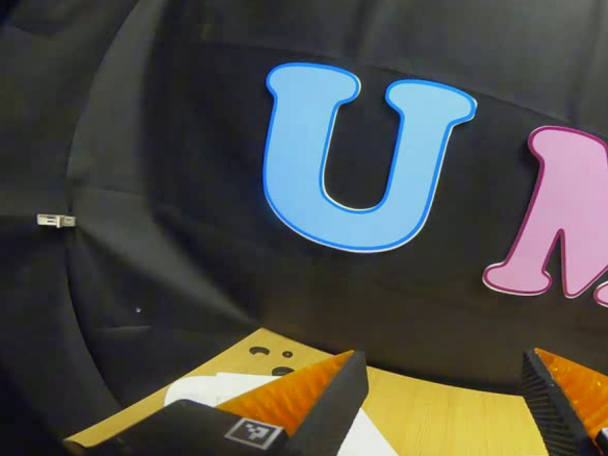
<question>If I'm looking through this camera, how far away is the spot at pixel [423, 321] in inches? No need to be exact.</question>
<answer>22</answer>
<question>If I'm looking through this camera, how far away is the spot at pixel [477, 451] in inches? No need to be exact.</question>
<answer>17</answer>
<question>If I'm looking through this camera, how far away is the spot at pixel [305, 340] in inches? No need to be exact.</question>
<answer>30</answer>
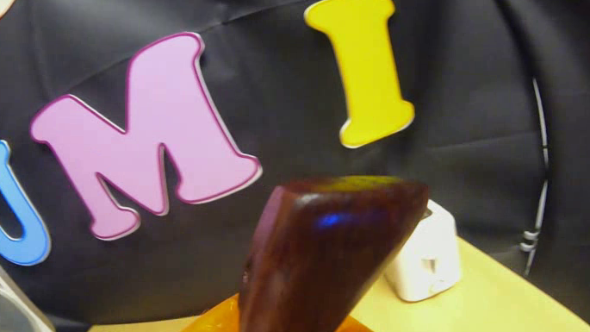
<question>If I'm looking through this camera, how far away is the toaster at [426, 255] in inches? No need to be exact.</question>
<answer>15</answer>
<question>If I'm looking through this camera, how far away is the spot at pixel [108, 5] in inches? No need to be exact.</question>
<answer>13</answer>
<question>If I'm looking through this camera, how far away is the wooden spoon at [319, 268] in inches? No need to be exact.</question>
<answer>2</answer>
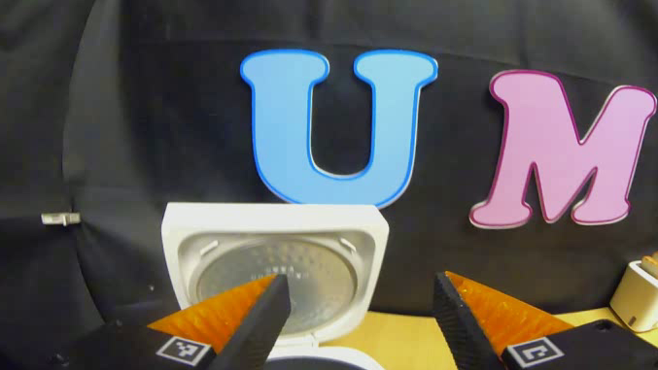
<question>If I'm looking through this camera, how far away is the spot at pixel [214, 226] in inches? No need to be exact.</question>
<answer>11</answer>
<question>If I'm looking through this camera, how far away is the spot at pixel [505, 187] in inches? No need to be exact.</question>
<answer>18</answer>
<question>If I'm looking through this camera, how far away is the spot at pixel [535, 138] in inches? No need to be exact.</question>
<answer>16</answer>
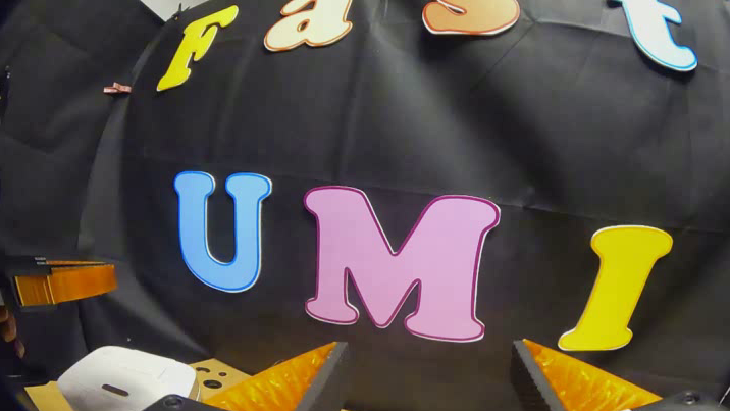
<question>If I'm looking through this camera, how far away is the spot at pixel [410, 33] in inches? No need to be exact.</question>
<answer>24</answer>
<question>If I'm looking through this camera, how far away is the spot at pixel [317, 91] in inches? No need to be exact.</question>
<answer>25</answer>
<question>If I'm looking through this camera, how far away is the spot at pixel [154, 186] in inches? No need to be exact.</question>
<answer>31</answer>
